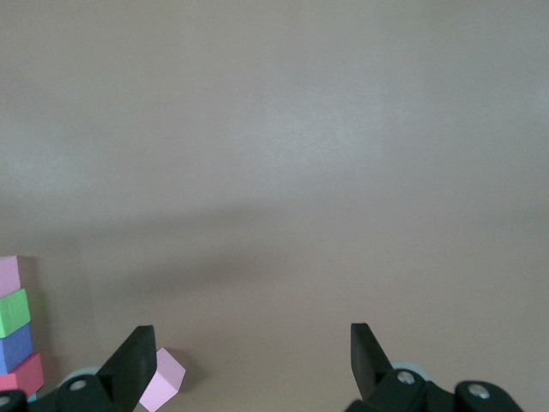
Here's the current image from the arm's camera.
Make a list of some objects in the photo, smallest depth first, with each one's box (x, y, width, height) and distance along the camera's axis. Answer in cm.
1. pink cube: [140, 348, 46, 64], 53.9 cm
2. green cube: [0, 288, 30, 50], 54.3 cm
3. pink cube: [0, 256, 21, 42], 54.7 cm
4. pink cube: [0, 353, 44, 44], 55.8 cm

